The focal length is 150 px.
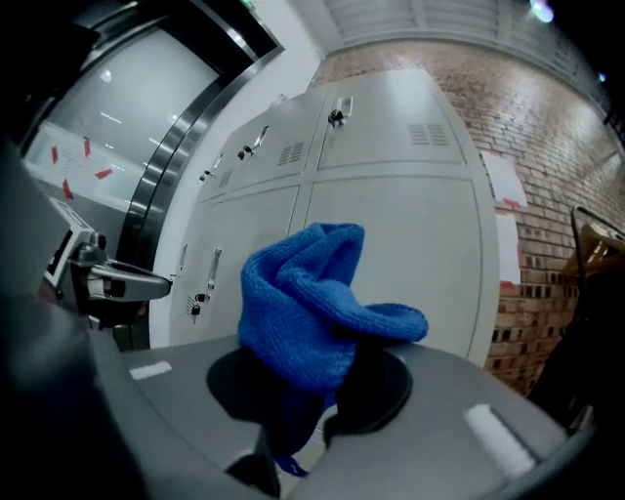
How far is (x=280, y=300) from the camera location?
64 mm

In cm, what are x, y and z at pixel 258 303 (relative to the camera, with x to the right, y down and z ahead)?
(-2.6, 2.5, 6.4)

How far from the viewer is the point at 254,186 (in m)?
0.35

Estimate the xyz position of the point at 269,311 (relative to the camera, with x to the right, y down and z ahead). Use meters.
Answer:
(-0.020, 0.028, 0.062)

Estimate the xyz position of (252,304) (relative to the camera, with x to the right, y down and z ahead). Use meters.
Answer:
(-0.029, 0.026, 0.065)

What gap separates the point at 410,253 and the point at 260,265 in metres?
0.17

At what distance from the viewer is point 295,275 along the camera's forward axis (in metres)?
0.07

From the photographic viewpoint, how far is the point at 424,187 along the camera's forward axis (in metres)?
0.17

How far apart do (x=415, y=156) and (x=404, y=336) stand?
0.26 meters

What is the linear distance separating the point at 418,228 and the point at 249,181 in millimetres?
406

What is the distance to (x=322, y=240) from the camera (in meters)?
0.08

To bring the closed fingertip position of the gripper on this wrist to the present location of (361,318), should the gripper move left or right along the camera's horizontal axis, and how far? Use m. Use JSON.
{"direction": "right", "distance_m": 0.029}

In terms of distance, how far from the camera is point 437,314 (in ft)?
0.44

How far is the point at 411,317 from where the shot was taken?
6.8 centimetres

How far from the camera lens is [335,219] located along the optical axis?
0.733 feet

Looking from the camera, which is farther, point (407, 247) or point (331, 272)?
point (407, 247)

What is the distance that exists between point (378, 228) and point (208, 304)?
429mm

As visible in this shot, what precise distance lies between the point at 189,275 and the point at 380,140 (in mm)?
657

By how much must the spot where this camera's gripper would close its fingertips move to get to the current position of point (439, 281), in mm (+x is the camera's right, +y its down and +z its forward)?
(156, -15, 35)

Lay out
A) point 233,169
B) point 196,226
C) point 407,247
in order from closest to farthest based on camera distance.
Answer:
point 407,247, point 233,169, point 196,226

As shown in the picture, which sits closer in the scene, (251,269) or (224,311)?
(251,269)

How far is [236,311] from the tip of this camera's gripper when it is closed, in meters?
0.24

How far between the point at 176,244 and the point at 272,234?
60.1 centimetres

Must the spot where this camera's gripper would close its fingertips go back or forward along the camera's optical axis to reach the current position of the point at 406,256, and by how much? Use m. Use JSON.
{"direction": "forward", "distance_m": 0.060}

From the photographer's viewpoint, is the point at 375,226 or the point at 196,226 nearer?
the point at 375,226

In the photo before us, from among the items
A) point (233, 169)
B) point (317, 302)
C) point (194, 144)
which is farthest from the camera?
point (194, 144)

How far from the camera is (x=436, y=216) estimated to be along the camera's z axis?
6.24 inches
